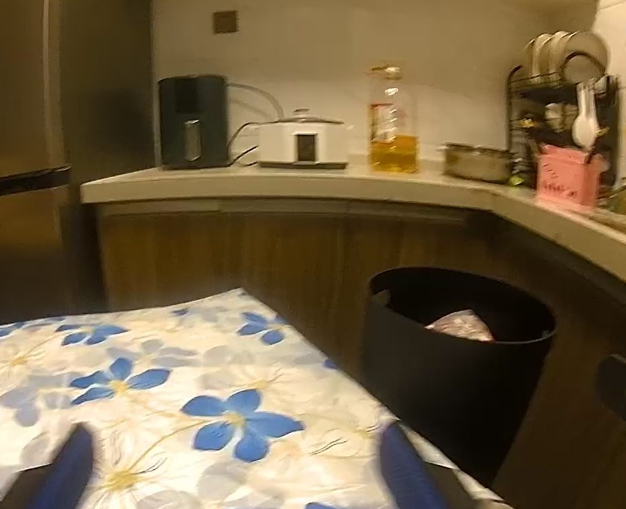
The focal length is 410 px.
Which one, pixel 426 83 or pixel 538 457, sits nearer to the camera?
pixel 538 457

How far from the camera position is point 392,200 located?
3.023 ft

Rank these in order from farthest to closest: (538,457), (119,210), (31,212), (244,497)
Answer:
(119,210) > (31,212) > (538,457) > (244,497)

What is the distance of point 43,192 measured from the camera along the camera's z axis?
780 mm

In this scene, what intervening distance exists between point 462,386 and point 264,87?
4.239 feet

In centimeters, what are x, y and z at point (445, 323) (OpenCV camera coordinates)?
(13.3, 6.3, 39.0)

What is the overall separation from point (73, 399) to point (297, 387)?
0.218 metres

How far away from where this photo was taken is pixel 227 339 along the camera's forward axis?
19.36 inches

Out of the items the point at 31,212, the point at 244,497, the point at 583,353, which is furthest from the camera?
the point at 31,212

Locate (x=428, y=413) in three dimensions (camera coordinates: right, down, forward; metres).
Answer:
(0.116, 0.147, 0.365)

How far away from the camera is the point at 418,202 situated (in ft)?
3.101

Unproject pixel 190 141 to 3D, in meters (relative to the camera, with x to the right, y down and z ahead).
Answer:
(-0.346, -0.340, 1.148)

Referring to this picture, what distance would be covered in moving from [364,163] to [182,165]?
580 mm

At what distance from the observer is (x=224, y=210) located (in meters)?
0.940

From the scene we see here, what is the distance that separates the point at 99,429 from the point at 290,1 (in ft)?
4.902

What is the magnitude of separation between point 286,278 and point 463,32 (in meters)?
1.187

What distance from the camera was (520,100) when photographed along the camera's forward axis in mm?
1348

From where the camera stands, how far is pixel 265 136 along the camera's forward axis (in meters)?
1.161

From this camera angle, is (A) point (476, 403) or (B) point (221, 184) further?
(B) point (221, 184)

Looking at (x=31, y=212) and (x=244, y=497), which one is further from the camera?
(x=31, y=212)

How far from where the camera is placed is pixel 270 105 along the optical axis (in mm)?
1390

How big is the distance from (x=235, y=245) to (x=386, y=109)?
642 mm

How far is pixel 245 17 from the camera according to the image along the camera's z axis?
1.320m
